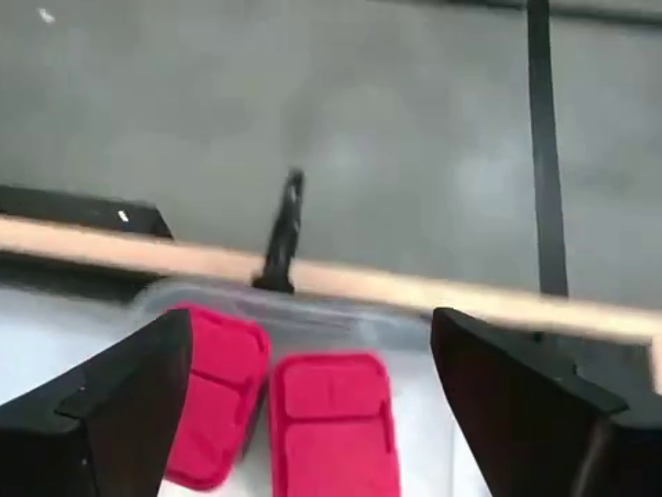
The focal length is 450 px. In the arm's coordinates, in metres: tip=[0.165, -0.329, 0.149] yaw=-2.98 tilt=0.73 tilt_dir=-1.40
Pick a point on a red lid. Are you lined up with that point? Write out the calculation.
Red lid: at (331, 428)
Spot straight below the gripper: (303, 364)
Error right in the image ≈ 0.010 m
Error up in the image ≈ -0.023 m
Image right, in the arm's axes = (cos(yaw), sin(yaw)) = (cos(-2.98), sin(-2.98)) = (-0.987, -0.161)
Image up, in the arm's axes = (-sin(yaw), cos(yaw)) = (0.161, -0.987)
Move = error right · image right + error up · image up = 0.010 · (-0.987, -0.161) + (-0.023) · (0.161, -0.987) = (-0.014, 0.021) m
Target = tip + move = (0.165, -0.329) + (-0.014, 0.021) = (0.151, -0.308) m
Distance to move = √((-0.014)² + 0.021²) = 0.025 m
Lined up (within 0.02 m)? 0.025 ≥ 0.02, so no
